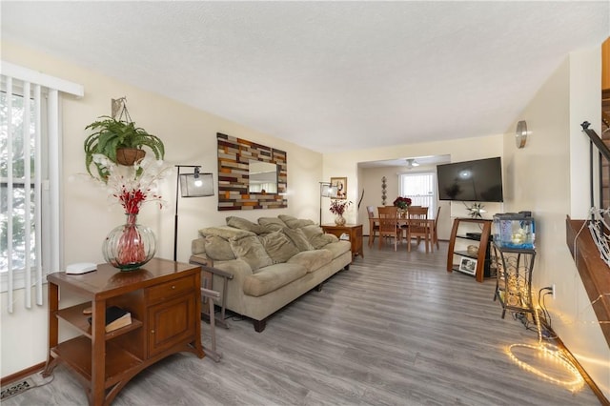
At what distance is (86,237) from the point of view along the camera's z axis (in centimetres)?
203

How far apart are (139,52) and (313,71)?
4.32 ft

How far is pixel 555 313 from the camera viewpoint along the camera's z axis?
215 cm

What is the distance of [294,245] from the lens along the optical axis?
11.3 feet

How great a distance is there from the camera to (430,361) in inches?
71.9

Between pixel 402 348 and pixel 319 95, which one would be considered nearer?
pixel 402 348

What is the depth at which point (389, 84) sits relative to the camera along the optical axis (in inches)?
92.7

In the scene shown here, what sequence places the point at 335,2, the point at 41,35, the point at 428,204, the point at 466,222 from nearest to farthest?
the point at 335,2, the point at 41,35, the point at 466,222, the point at 428,204

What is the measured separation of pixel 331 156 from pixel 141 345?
191 inches

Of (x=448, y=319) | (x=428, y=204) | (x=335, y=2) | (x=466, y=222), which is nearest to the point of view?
(x=335, y=2)

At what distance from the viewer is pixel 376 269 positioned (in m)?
4.26

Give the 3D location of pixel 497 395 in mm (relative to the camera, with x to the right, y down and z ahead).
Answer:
(1156, 1156, 1504)

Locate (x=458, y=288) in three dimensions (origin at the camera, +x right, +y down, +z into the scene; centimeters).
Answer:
(205, 114, 333)

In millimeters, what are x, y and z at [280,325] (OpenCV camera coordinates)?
(-233, 1174, 2395)

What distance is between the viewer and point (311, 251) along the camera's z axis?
342 cm

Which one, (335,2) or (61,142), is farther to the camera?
(61,142)

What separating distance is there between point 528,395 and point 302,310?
1833 millimetres

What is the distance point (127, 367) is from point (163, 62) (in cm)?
216

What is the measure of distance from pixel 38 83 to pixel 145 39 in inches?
31.7

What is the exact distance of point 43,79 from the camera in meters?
1.74

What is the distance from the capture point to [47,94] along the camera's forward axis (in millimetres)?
1832

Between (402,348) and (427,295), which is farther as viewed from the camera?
(427,295)

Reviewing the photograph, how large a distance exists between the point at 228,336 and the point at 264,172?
2404mm
